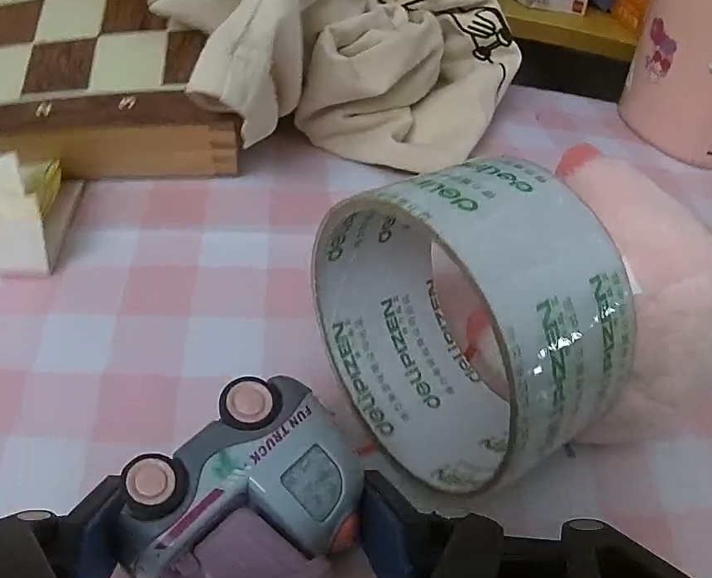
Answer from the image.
Point x=410, y=431 is at a depth of 18.1 centimetres.
The picture puts point x=396, y=340 at a depth of 19.3 centimetres.
Point x=238, y=400 lies at a distance from point x=410, y=431 of about 6.8 centimetres.
Along the camera's viewing axis, point x=238, y=400 is 13.1 centimetres out.
The camera sees point x=42, y=11 at a depth of 24.2 centimetres.
The segment joining point x=42, y=11 and point x=138, y=83 has a length of 7.2 centimetres.
The range from the camera to point x=78, y=21 is 24.2 centimetres.
